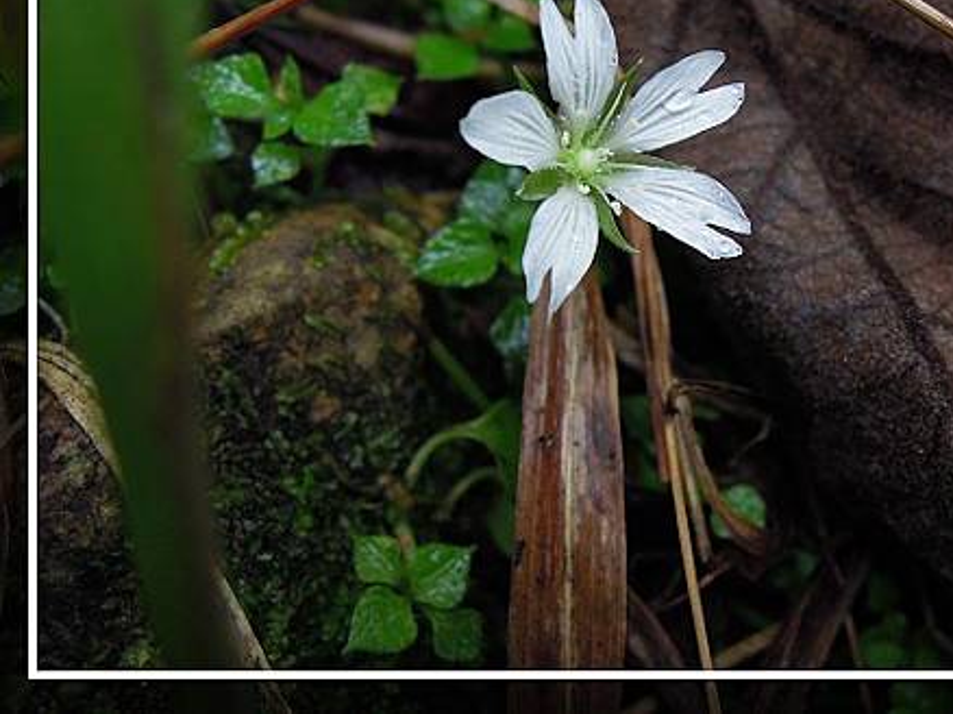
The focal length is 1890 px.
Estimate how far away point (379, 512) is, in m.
0.124
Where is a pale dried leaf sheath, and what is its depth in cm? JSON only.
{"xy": [568, 497], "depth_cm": 12.1}
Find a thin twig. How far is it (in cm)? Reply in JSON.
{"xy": [934, 16], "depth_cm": 12.1}
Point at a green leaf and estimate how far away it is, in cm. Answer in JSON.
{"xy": [127, 157], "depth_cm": 8.6}
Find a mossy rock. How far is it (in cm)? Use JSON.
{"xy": [266, 440], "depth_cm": 12.1}
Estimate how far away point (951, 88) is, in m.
0.125
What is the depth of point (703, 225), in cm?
11.7
